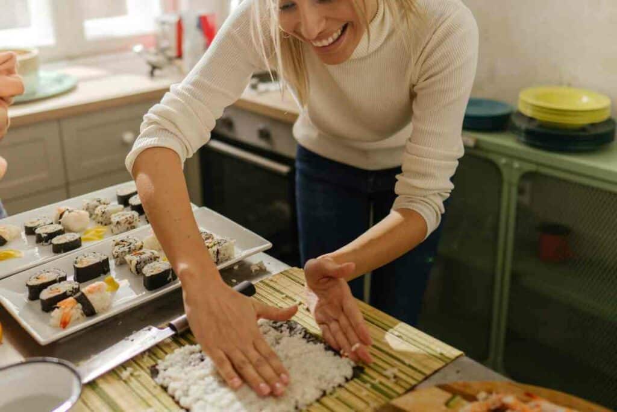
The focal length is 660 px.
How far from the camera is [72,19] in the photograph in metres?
2.76

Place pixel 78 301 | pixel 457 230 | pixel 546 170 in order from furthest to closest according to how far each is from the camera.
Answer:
pixel 457 230, pixel 546 170, pixel 78 301

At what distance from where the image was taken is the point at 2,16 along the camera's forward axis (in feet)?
8.45

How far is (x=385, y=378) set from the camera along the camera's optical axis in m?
0.95

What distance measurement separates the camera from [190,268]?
108cm

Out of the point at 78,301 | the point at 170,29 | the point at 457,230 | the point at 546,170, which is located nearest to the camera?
the point at 78,301

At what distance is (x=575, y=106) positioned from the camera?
1.82 meters

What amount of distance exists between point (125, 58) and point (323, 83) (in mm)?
1782

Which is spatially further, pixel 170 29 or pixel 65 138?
pixel 170 29

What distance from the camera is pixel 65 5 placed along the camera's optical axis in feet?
8.92

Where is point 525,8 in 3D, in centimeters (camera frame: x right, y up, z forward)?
(66, 60, 201)

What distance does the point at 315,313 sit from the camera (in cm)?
108

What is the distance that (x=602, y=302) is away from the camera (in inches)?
71.7

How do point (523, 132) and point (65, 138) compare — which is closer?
point (523, 132)

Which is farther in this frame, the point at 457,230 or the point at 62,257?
the point at 457,230

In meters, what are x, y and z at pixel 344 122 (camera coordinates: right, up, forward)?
(0.08, 0.18, 1.44)

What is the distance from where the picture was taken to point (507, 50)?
82.4 inches

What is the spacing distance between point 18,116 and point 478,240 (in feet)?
4.95

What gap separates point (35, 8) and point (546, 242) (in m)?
2.15

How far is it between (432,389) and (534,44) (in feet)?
4.77

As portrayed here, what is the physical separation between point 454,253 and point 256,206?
0.79 m

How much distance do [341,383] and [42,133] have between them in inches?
66.1

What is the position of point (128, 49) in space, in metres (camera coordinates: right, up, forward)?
(-0.81, 0.70, 2.98)
